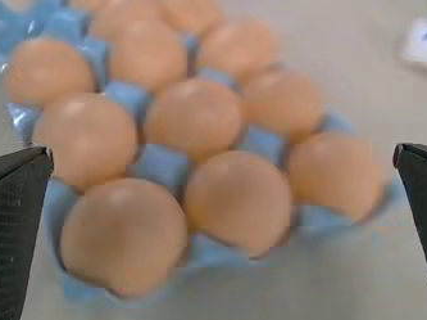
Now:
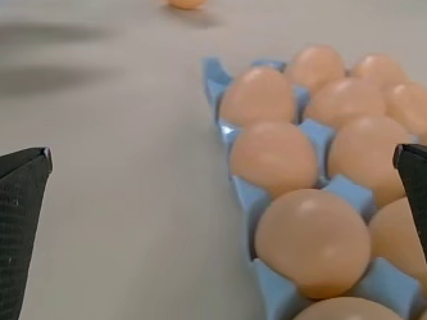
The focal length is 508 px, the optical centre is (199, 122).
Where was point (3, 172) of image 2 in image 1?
on the gripper
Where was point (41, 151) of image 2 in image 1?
on the gripper
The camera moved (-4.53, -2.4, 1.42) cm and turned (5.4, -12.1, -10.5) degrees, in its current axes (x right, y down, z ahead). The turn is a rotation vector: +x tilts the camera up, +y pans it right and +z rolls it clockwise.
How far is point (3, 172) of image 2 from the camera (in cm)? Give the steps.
In image 1: it moves with the camera, so can't triangulate
Depth by eye ≈ 8.1 cm
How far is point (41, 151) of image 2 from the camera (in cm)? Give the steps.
In image 1: it moves with the camera, so can't triangulate
Depth by eye ≈ 10.0 cm
